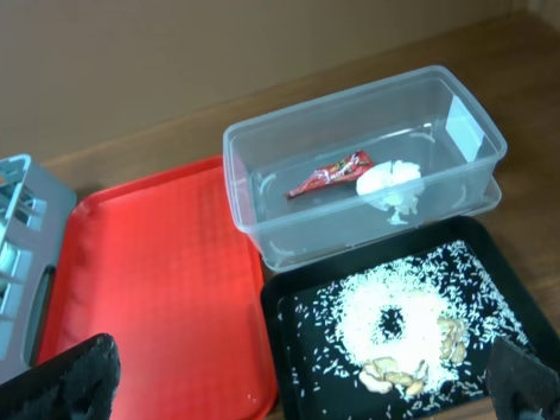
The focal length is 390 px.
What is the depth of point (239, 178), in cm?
49.9
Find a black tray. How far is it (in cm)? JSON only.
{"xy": [344, 401], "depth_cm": 39.3}
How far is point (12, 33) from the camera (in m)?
0.568
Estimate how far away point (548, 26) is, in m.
0.679
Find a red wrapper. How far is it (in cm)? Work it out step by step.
Position in the image: (342, 172)
Edges: (285, 196), (370, 159)
Size in the image = sqrt((370 - 285)^2 + (196 - 159)^2) = 93 px
Actual size ≈ 13.2 cm
Depth = focal length * actual size / size in the image = 390 * 13.2 / 93 = 55.4 cm
